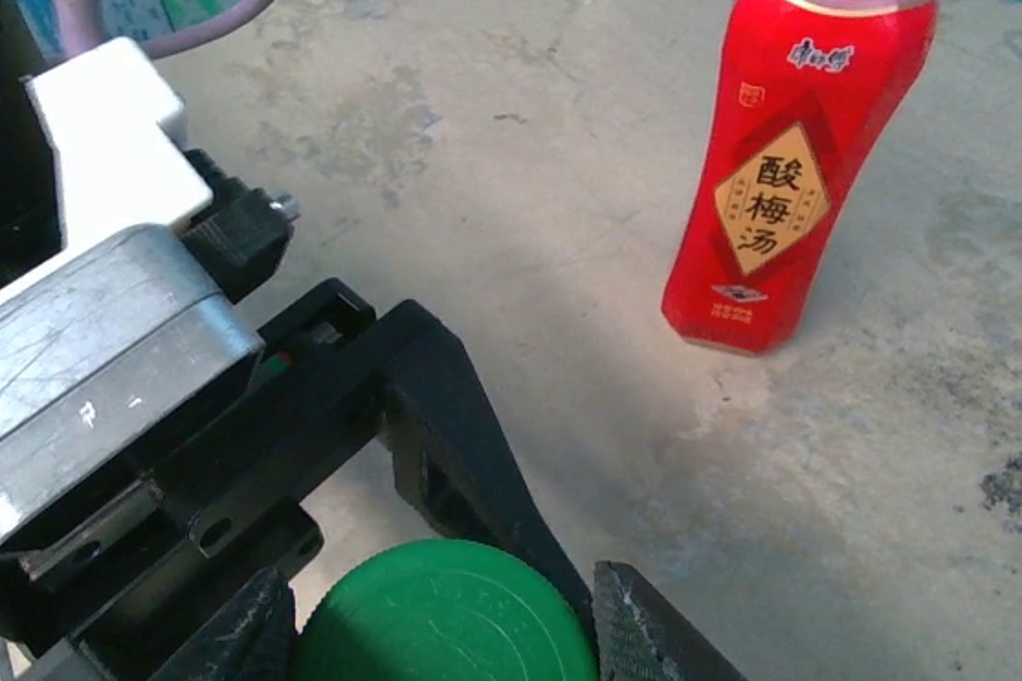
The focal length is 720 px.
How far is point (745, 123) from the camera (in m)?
0.249
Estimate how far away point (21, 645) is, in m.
0.139
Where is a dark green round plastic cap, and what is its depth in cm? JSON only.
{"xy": [444, 674], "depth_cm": 8.5}
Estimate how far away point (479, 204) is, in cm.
42.4
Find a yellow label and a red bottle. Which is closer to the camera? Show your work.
Yellow label: at (771, 202), depth ~ 27.1 cm
Red bottle: at (832, 22), depth ~ 21.1 cm
Compare the depths: 21.1 < 27.1
Answer: red bottle
